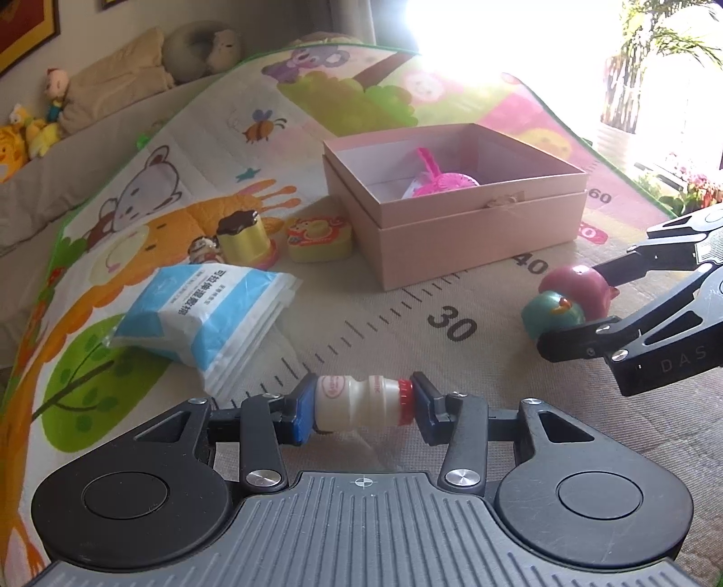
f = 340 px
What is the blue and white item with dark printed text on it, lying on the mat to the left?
It is a soft plastic packet with blue and white colouring and printed text.

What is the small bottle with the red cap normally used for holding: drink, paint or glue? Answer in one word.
Drink

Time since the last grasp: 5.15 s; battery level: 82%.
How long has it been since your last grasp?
5.15 seconds

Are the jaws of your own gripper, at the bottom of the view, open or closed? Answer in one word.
Open

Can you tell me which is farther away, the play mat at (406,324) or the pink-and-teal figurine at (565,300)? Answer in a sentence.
The play mat is farther.

